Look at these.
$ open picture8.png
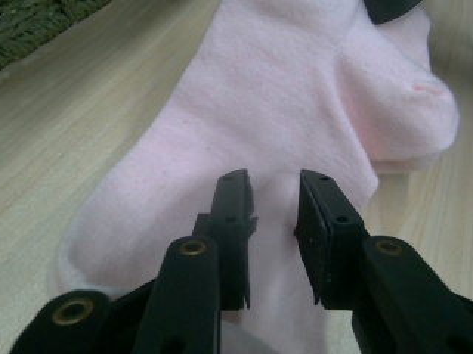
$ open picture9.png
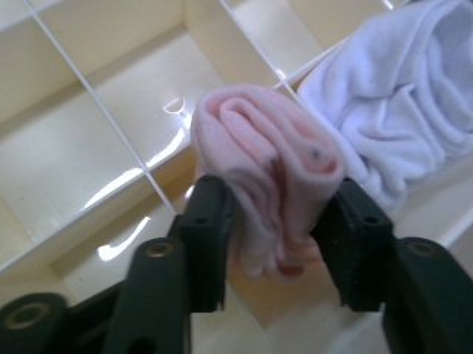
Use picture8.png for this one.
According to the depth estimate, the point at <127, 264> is 83 mm from the camera.
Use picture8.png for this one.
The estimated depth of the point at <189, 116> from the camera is 111 mm.
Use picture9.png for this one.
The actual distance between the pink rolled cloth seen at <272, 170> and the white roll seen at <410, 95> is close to 65 mm.
